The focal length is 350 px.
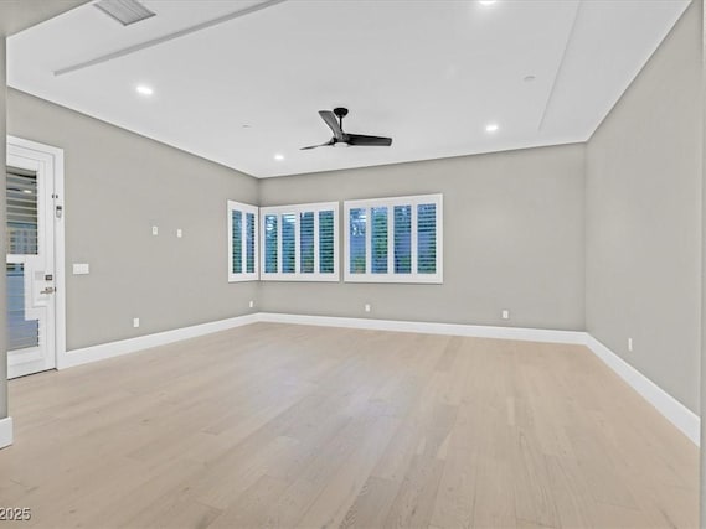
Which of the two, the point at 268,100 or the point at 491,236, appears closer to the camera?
the point at 268,100

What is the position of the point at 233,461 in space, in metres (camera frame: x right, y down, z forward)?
(-0.71, 1.18, 2.10)

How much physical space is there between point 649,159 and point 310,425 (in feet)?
11.6

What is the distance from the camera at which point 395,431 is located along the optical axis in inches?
97.2

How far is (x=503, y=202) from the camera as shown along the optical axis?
551 centimetres

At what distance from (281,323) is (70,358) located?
3.38 meters

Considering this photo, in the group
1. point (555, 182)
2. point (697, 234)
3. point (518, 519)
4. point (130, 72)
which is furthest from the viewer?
point (555, 182)

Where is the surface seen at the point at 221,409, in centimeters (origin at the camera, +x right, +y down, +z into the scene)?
(-107, 118, 286)

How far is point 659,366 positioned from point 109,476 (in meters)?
3.93

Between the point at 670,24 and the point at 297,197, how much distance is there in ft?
18.5

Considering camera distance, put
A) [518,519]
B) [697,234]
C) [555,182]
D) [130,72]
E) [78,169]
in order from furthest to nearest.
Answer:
[555,182] → [78,169] → [130,72] → [697,234] → [518,519]

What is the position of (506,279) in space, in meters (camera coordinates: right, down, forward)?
(2.42, 0.24, 5.47)

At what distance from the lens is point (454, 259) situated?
5787 mm

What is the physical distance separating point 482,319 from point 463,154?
8.87 feet

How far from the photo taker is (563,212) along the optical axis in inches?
203

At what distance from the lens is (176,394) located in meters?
3.19

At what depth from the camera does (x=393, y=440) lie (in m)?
2.35

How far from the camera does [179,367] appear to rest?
13.2ft

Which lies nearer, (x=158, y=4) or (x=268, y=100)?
(x=158, y=4)

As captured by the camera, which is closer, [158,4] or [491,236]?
[158,4]

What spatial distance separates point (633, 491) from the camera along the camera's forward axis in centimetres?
179

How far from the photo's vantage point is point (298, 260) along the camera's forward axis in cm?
699

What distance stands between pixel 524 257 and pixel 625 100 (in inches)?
95.7
